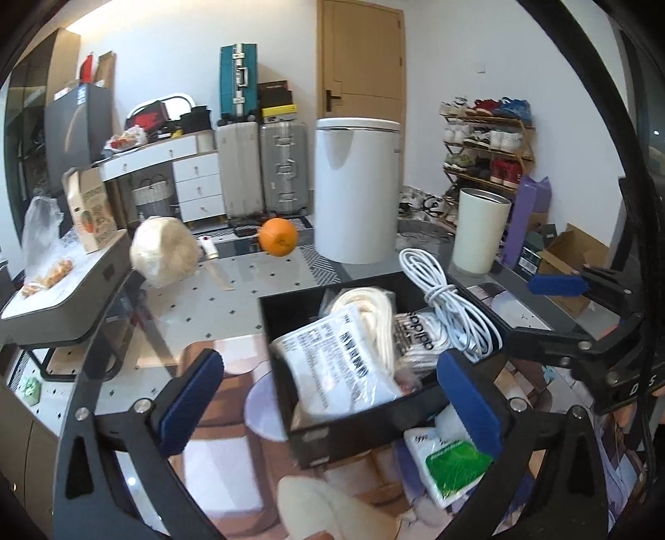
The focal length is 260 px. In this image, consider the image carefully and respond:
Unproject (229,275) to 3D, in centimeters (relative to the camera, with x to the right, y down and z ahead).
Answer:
(-15.8, -0.2, 37.4)

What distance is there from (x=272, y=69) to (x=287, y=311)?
2.337 m

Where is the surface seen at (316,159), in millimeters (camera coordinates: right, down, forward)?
(-23, -178, 362)

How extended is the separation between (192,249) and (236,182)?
150.1 centimetres

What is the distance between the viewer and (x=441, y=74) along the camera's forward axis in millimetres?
1542

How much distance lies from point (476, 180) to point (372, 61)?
1.602 m

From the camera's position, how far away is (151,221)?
13.07 inches

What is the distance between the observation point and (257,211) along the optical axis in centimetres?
183.3

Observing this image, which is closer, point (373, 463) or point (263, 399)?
point (373, 463)

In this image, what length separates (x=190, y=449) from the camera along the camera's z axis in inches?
5.70

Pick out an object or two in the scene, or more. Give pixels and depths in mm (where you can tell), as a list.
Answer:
- black box (354, 432): 125 mm
- cream tumbler (479, 231): 324 mm
- white kettle (358, 190): 351 mm
- plastic-wrapped packet (345, 365): 159 mm
- coiled white cable (453, 307)
- grey case (61, 291)

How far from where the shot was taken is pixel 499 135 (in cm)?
108.5

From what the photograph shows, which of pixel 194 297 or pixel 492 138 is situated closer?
pixel 194 297

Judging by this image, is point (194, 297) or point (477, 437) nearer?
point (477, 437)

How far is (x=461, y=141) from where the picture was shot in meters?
1.377

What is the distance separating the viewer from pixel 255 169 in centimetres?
166.3

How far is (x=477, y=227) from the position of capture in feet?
1.063

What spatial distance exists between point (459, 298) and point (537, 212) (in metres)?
1.423
